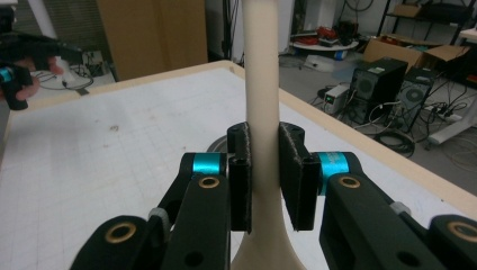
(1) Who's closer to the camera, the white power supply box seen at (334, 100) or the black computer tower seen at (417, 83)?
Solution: The black computer tower
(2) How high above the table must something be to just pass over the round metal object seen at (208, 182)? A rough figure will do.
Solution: 200 millimetres
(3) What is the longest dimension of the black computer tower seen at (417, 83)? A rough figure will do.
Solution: 394 millimetres
